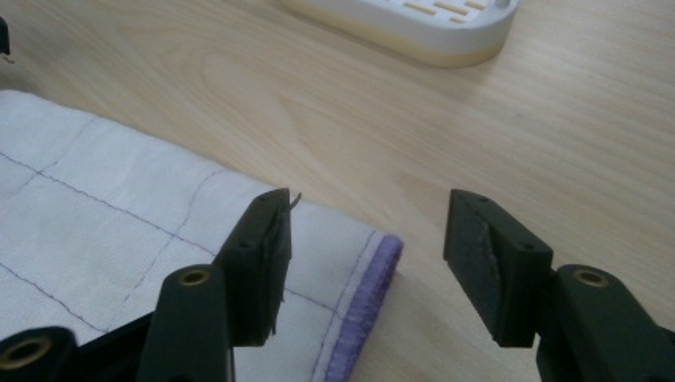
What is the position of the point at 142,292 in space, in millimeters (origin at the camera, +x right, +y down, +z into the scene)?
(-85, 44, 151)

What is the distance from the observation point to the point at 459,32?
17.7cm

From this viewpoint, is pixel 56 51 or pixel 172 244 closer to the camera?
pixel 172 244

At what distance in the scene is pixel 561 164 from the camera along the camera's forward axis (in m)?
0.158

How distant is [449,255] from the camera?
0.101 meters

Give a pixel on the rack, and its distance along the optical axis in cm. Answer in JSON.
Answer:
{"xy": [422, 24], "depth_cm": 18.3}

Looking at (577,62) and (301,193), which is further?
(577,62)

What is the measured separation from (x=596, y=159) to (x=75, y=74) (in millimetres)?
315

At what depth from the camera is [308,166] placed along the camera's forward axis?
174 mm

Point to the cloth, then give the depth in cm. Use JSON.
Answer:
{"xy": [120, 215], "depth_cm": 17.3}

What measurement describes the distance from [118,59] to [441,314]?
0.848ft

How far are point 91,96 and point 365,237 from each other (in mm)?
203

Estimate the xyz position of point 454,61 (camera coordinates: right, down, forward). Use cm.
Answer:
(6.5, -7.2, 19.2)

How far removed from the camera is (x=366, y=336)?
129 millimetres

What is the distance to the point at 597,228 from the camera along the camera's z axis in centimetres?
14.2

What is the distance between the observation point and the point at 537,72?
18.8 centimetres

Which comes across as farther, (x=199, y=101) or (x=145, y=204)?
(x=199, y=101)

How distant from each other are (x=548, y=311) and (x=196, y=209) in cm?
15.1

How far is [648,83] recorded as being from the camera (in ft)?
0.578
